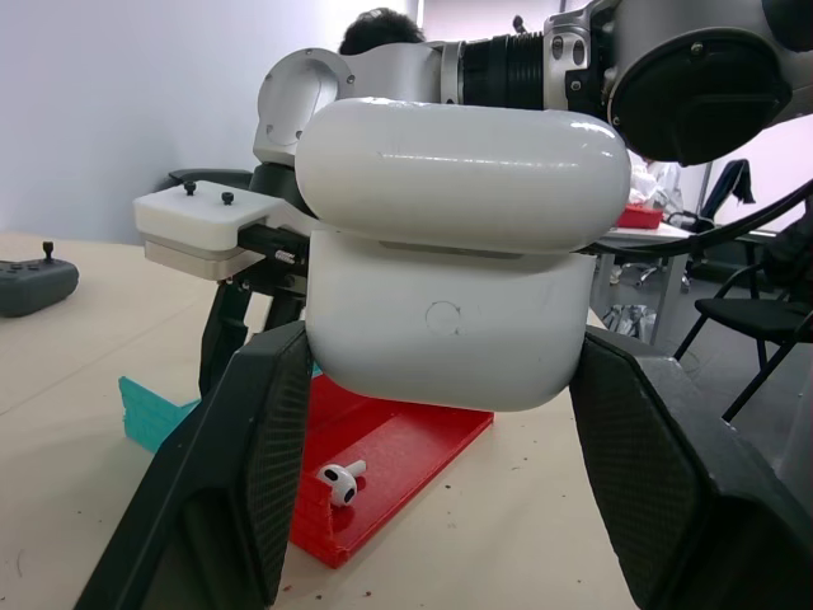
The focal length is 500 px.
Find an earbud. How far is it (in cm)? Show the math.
Position in the image: (339, 473)
Endpoints: (341, 466), (346, 504)
Size in pixels = √((346 − 341)² + (504 − 466)²) = 38 px
True size ≈ 1.7 cm
Depth = focal length × true size / size in pixels = 500 × 1.7 / 38 = 22.4 cm
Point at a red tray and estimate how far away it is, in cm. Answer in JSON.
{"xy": [408, 441], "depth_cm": 28.7}
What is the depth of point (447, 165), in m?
0.075
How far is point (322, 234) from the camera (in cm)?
9.0
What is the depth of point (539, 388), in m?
0.086
